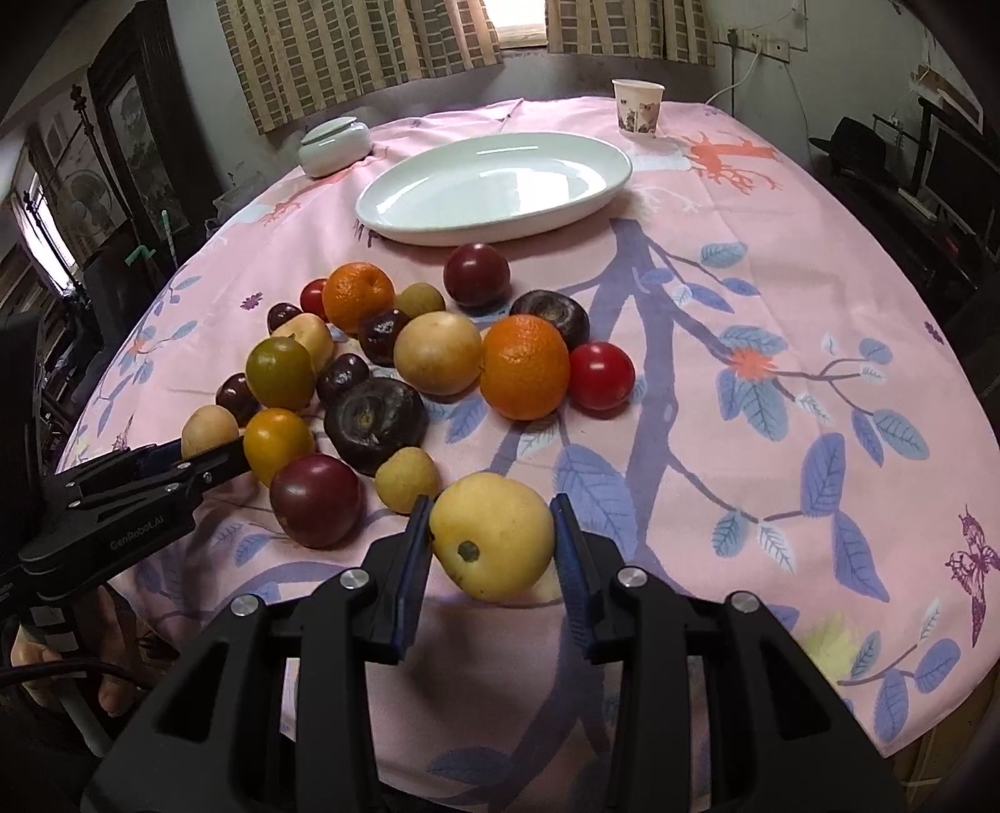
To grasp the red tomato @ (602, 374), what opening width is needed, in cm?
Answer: 2.8
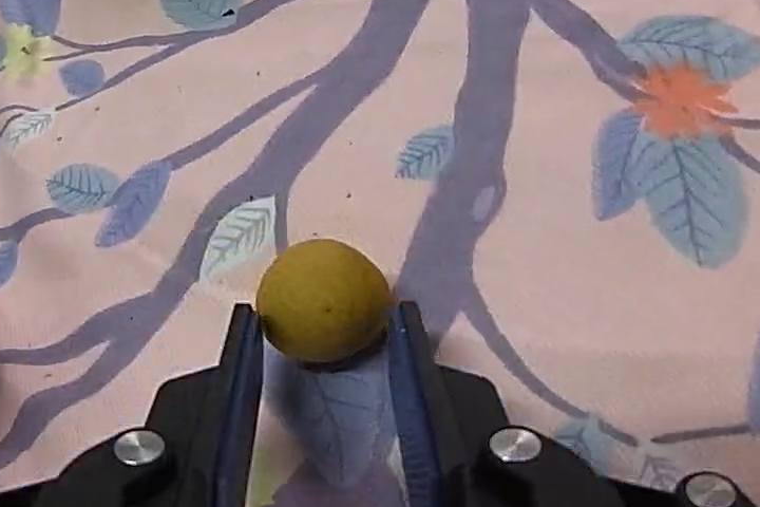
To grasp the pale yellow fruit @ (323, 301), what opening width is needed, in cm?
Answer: 2.4
